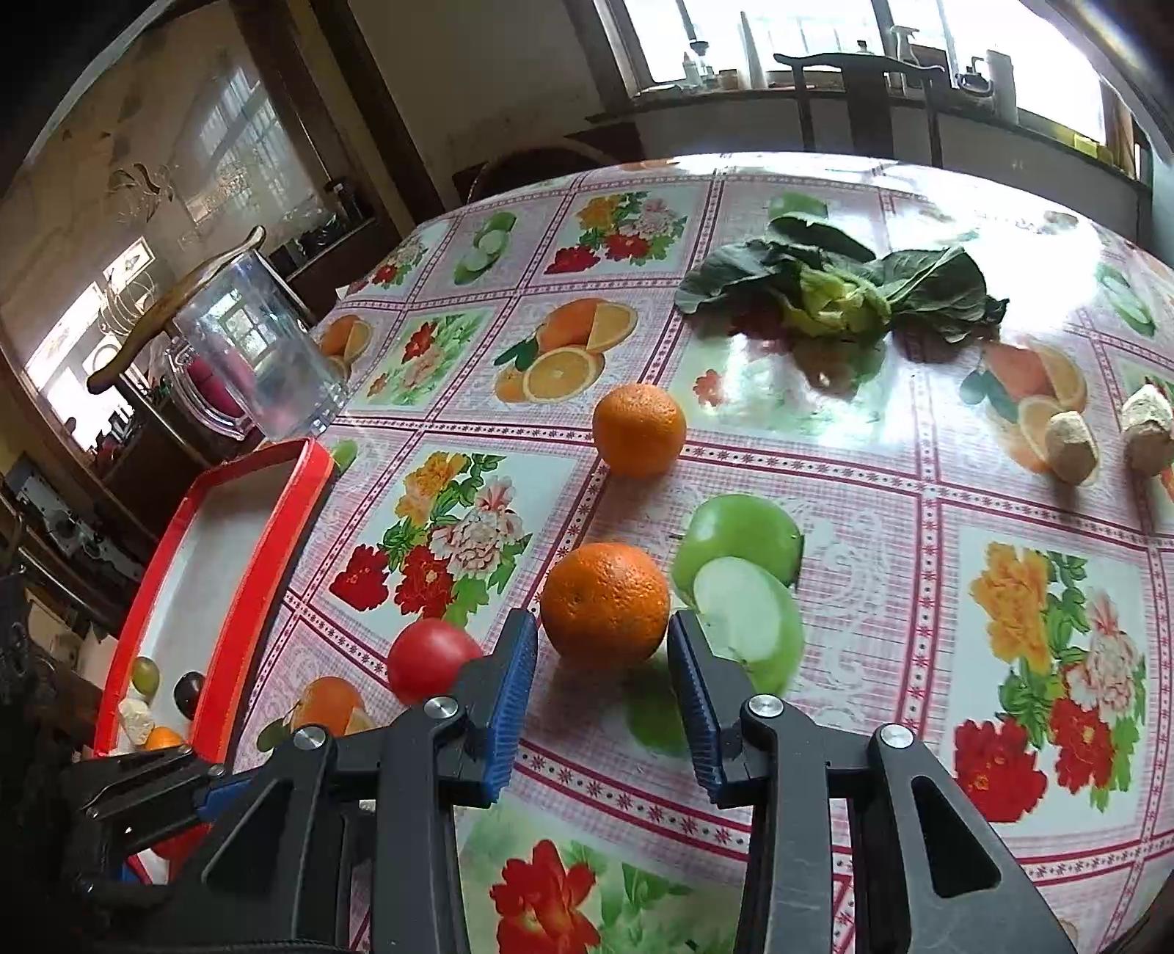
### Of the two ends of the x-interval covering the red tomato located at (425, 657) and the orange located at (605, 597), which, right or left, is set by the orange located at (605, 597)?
right

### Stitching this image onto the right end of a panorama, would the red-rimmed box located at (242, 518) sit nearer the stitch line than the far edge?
yes

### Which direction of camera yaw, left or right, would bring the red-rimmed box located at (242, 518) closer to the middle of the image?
left

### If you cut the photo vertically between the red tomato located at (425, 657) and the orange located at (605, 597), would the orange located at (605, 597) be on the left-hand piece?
no

